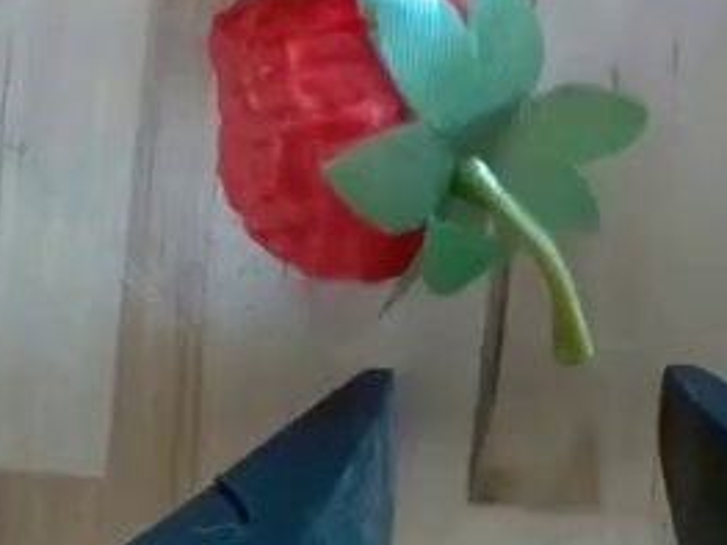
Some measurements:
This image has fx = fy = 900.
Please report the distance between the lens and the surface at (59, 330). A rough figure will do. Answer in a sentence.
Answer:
That's 0.11 m.
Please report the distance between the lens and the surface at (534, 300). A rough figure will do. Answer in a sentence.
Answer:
That's 0.11 m.
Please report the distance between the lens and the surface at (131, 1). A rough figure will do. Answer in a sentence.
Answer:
That's 0.11 m.
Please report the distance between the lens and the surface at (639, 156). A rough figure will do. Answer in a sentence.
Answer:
That's 0.11 m.
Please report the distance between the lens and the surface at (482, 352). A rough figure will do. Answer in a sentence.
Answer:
That's 0.11 m.
